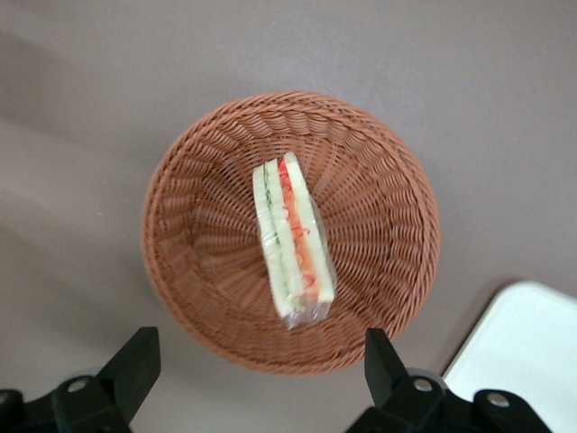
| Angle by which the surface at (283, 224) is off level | 42 degrees |
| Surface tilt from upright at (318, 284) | 55 degrees |
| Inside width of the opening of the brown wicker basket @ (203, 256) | 27 cm |
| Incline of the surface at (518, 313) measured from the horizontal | 0 degrees |
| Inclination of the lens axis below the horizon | 76 degrees |
